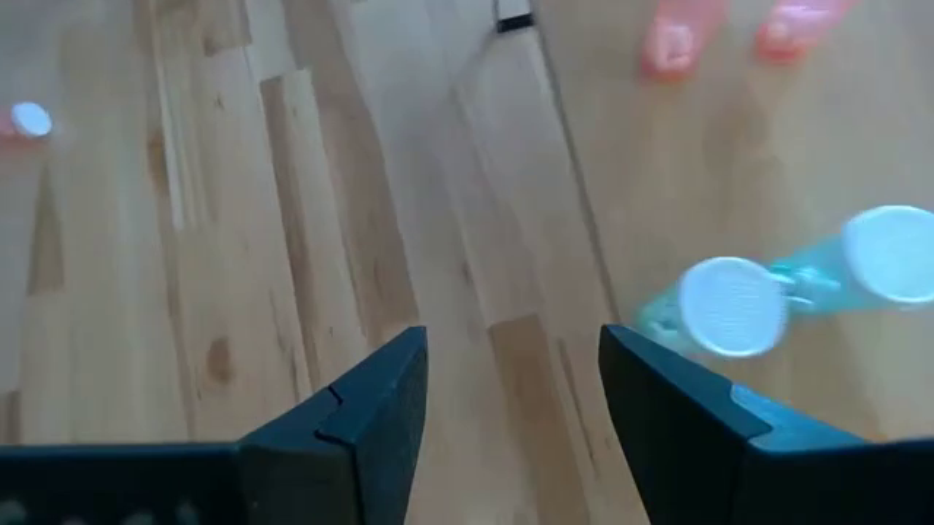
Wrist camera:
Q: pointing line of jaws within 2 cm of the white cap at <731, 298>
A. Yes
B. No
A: B.
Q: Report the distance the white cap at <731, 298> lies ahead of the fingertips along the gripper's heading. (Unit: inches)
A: 0.6 in
